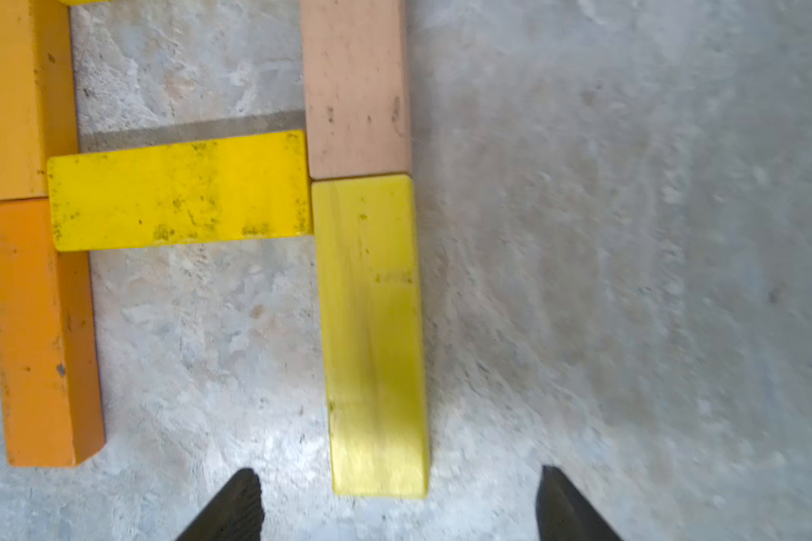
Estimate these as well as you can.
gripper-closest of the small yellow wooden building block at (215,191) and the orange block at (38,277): the small yellow wooden building block
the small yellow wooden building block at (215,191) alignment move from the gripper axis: left: 5.7 cm, up: 4.2 cm
